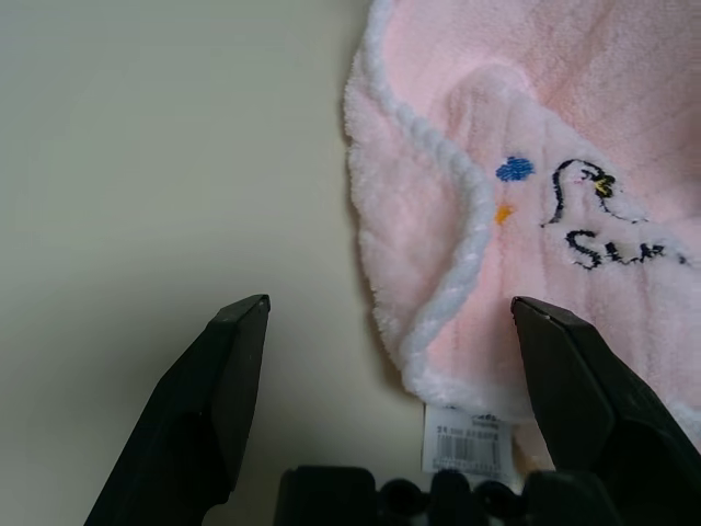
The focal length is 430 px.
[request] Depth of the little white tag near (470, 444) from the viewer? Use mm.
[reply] 119 mm.
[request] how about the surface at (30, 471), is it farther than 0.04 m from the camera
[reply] Yes.
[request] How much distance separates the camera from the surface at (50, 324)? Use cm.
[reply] 11.0 cm.
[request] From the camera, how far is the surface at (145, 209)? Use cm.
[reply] 13.2 cm.
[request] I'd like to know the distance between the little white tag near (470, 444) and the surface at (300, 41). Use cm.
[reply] 17.8 cm.
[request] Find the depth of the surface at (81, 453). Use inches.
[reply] 3.9 in.
